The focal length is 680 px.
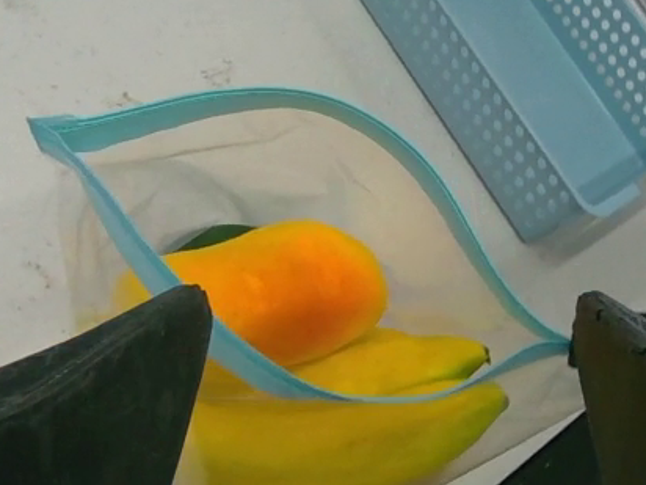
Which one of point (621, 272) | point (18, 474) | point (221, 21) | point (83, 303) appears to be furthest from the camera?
point (621, 272)

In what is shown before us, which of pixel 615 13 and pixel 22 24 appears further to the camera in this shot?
pixel 615 13

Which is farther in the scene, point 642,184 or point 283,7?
point 283,7

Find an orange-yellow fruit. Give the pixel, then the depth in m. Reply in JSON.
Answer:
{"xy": [286, 286], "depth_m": 0.278}

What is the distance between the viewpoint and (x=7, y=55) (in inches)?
18.17

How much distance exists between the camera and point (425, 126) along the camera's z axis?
22.00 inches

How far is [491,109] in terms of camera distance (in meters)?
0.505

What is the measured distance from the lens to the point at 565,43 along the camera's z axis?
647 millimetres

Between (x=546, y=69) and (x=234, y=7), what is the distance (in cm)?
30.0

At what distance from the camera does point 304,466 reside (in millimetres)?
246

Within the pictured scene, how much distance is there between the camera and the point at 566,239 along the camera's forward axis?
0.565 metres

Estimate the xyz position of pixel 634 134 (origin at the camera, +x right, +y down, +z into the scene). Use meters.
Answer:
(0.304, -0.106, 0.626)

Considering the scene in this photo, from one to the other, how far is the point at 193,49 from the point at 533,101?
0.306 m

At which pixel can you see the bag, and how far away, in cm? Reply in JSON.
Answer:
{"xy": [301, 427], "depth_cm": 24.4}

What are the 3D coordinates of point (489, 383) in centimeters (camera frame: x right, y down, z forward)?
(6.3, 5.2, 24.8)

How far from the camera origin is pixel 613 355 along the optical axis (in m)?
0.115

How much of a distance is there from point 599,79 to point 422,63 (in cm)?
20.6

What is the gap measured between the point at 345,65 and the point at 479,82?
114 mm

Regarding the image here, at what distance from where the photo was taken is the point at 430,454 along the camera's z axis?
0.814 feet

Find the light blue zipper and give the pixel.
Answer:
[270,98]
